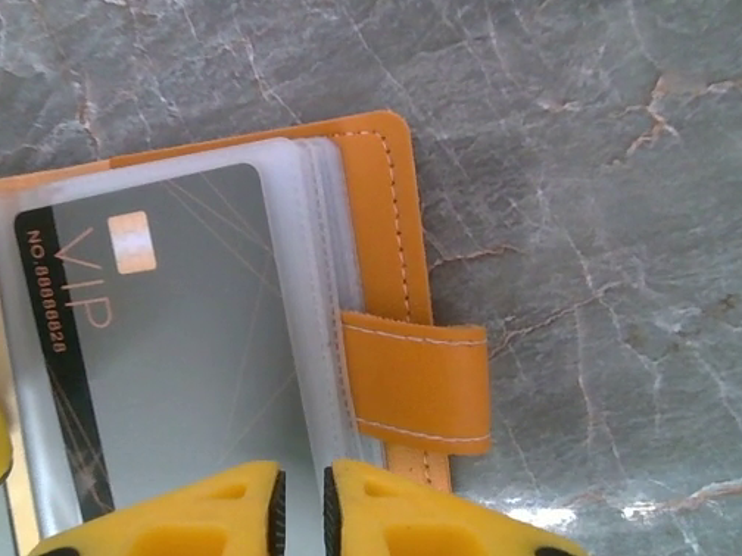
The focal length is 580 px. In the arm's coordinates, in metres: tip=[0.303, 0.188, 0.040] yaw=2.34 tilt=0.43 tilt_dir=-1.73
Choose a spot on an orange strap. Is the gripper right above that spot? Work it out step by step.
Orange strap: at (415, 384)
Going straight down, the gripper lands at: (318, 461)
Gap right in the picture ≈ 0.017 m
Gap up in the picture ≈ 0.014 m
Picture right, in the arm's axes = (cos(yaw), sin(yaw)) = (cos(2.34), sin(2.34)) = (-0.696, 0.718)
Picture up, in the arm's axes = (-sin(yaw), cos(yaw)) = (-0.718, -0.696)
Move = gap right × picture right + gap up × picture up = 0.017 × (-0.696, 0.718) + 0.014 × (-0.718, -0.696) = (-0.022, 0.002) m
Goal = tip + move = (0.303, 0.188) + (-0.022, 0.002) = (0.281, 0.190) m
Length of the move = √((-0.022)² + 0.002²) = 0.022 m
Lined up (within 0.02 m)? 0.022 ≥ 0.02, so no
